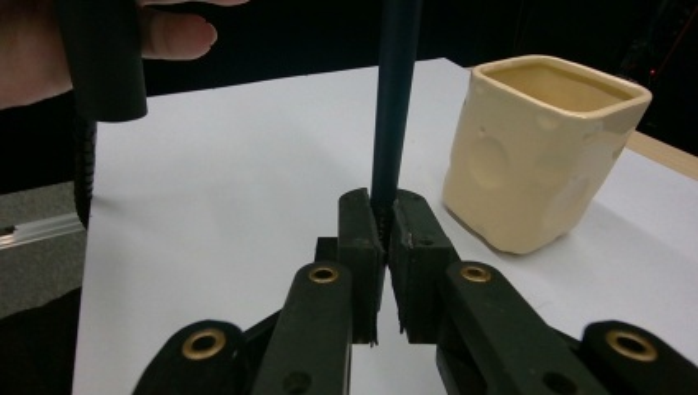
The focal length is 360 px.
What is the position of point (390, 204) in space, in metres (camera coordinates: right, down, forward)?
(0.011, 0.002, 0.090)

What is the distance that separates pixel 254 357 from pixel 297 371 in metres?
0.019

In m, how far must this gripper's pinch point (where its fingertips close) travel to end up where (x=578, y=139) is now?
0.136

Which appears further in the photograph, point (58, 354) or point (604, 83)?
point (58, 354)

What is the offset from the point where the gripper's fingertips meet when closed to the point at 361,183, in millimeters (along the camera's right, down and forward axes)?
(2, -18, 197)

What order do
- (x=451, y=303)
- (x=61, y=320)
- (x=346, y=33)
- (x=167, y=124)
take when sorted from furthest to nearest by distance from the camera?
(x=346, y=33), (x=167, y=124), (x=61, y=320), (x=451, y=303)

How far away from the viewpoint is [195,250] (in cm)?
24.3

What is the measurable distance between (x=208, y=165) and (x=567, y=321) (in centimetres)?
29.9

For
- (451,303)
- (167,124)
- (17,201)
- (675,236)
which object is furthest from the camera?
(17,201)

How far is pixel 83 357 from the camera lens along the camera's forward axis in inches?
7.19

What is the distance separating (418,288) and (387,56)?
48mm

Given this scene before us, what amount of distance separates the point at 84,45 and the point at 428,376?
0.204 meters

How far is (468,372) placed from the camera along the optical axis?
0.065m

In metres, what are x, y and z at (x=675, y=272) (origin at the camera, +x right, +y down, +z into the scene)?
(0.221, 0.051, 0.240)

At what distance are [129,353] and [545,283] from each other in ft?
0.810

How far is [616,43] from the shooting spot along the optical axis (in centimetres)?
138.4

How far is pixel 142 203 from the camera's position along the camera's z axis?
27.9 centimetres

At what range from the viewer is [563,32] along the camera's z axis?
4.222ft

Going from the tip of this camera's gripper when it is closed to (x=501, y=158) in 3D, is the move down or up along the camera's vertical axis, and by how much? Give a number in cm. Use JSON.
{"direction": "up", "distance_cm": 2.9}

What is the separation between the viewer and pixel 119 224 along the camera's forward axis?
260 mm

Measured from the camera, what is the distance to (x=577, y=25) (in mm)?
1273

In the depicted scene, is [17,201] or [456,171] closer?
[456,171]

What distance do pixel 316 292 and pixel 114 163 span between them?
0.334m

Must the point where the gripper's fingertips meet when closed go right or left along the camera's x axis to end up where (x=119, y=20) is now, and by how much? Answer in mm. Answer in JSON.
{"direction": "left", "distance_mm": 88}

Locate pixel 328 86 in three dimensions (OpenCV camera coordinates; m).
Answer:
(-0.027, -0.149, 0.481)

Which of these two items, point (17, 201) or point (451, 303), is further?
point (17, 201)

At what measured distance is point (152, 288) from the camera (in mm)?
217
